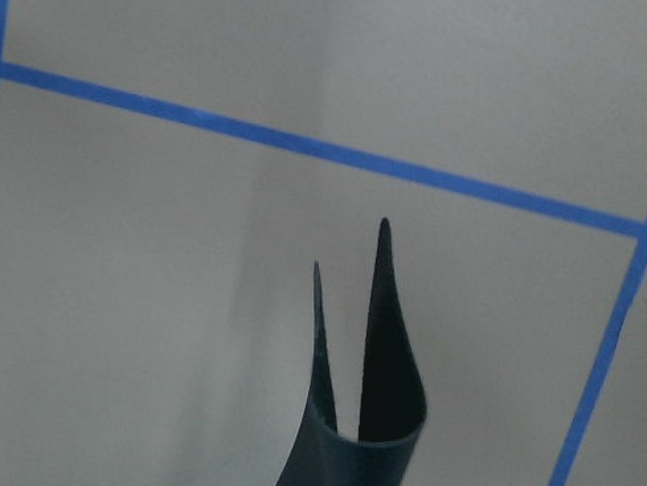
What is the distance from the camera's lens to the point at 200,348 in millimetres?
379

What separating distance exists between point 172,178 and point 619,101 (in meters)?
0.257

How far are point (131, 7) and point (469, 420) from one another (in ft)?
1.043

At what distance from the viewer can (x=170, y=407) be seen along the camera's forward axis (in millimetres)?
387

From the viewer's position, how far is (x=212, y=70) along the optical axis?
348 mm

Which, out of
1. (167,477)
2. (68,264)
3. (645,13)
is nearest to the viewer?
(645,13)

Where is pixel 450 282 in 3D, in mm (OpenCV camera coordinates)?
(76, 24, 367)

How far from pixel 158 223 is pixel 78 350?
0.100 m

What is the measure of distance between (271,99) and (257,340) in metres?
0.145

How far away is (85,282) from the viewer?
1.226 feet

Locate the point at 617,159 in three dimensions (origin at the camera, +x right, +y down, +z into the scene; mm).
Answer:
(166, -47, 352)

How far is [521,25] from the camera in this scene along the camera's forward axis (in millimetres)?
340

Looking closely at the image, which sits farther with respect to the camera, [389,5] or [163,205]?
[163,205]

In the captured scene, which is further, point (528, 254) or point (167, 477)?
point (167, 477)

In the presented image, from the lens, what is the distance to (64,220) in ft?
1.203

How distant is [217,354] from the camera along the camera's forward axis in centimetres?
37.9

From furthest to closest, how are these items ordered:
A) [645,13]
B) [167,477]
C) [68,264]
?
[167,477] > [68,264] > [645,13]

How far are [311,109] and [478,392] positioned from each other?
0.656ft

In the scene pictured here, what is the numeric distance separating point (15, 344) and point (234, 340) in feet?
0.468

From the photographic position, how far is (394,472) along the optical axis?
114mm

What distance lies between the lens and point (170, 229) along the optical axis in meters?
0.365

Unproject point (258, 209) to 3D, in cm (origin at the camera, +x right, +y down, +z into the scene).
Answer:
(-3.8, -2.0, 36.1)
